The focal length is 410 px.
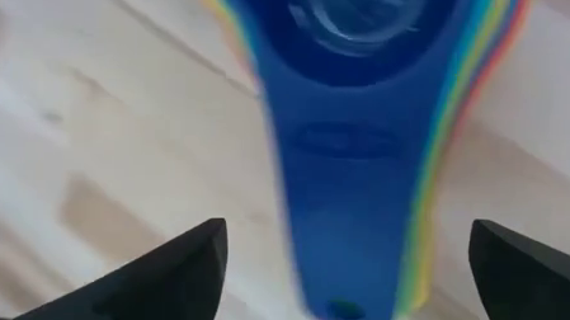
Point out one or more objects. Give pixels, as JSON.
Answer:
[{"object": "cups", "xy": [364, 88]}]

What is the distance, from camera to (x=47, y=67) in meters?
0.230

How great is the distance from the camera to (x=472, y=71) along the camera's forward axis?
146 millimetres

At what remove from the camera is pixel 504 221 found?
15.4 cm

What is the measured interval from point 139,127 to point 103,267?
92 mm

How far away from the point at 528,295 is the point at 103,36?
21.2 cm

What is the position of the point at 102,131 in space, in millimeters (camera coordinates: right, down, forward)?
(-97, -15, 225)

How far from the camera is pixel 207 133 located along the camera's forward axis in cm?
19.9

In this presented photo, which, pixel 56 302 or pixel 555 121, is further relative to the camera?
pixel 555 121

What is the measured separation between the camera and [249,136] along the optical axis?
0.191 m

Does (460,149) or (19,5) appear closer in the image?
(460,149)

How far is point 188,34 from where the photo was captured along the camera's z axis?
19.2cm

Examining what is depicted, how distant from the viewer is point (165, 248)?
0.280 feet

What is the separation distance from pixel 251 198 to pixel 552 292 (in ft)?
0.466

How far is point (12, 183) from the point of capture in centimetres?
26.2

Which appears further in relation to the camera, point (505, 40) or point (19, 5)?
point (19, 5)

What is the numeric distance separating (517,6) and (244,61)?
10.9 cm

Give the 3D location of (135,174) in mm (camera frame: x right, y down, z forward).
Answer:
(-79, 8, 222)
